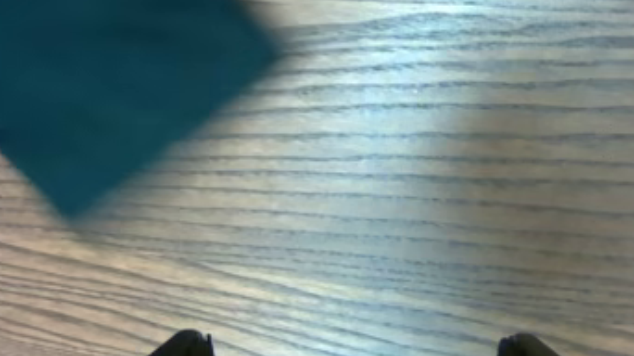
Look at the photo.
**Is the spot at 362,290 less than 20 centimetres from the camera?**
No

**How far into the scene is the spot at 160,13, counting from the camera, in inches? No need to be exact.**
10 inches

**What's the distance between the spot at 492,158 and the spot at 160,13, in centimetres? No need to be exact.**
16 centimetres

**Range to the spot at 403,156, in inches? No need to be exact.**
10 inches

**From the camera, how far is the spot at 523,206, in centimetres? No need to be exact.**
24 centimetres

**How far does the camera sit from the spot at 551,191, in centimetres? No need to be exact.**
24 centimetres

